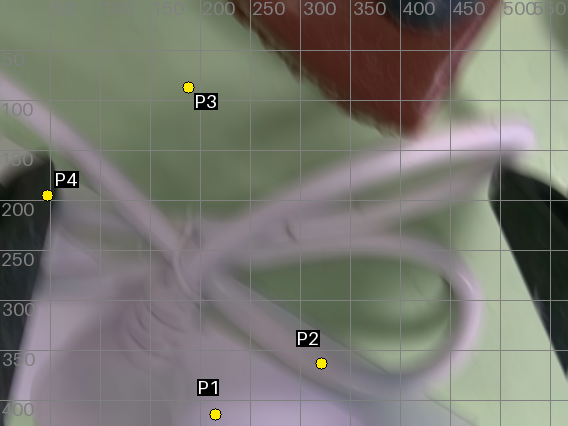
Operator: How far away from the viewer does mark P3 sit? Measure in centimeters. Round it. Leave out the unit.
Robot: 14
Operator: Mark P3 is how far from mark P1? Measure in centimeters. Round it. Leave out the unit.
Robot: 8
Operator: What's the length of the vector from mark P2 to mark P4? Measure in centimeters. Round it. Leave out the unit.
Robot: 7
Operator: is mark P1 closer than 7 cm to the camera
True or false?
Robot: false
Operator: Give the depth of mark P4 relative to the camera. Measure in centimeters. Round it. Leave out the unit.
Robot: 11
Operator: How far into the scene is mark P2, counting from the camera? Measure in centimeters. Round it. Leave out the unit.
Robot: 12
